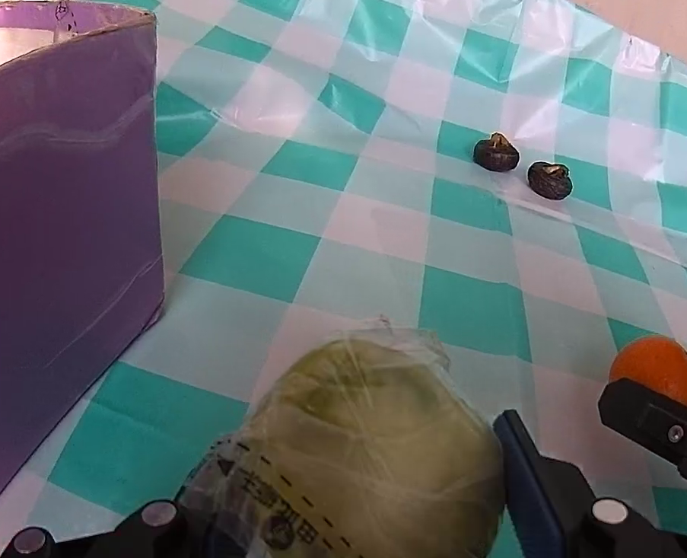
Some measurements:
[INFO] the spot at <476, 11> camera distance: 40 centimeters
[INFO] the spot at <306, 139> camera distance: 35 centimeters
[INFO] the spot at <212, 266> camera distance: 22 centimeters
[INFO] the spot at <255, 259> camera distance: 23 centimeters
